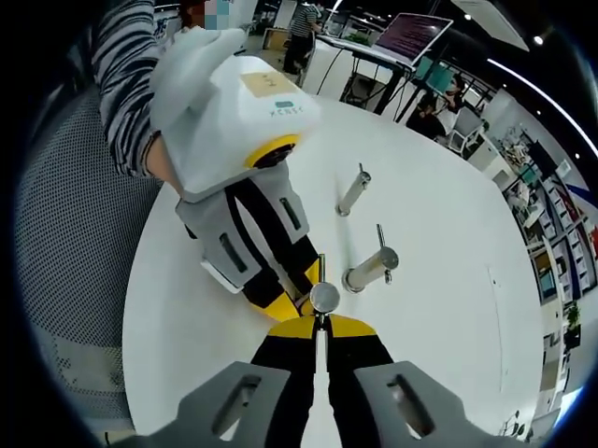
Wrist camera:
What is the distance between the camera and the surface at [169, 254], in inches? 6.1 in.
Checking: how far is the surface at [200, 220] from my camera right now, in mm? About 100 mm from the camera.
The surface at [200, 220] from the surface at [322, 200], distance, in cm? Somewhere around 16.4 cm.
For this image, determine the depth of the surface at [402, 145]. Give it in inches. Looks like 16.0 in.
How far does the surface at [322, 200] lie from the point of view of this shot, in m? Its depth is about 0.242 m.
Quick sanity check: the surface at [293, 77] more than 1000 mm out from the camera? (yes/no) yes
